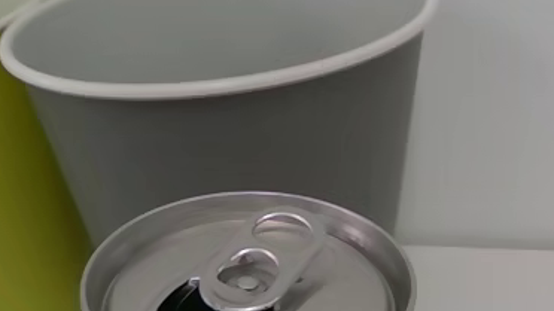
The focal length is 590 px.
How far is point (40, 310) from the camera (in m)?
0.394
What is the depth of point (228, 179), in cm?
23.3
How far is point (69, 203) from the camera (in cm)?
40.1
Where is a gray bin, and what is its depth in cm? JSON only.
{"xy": [230, 93], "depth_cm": 20.8}
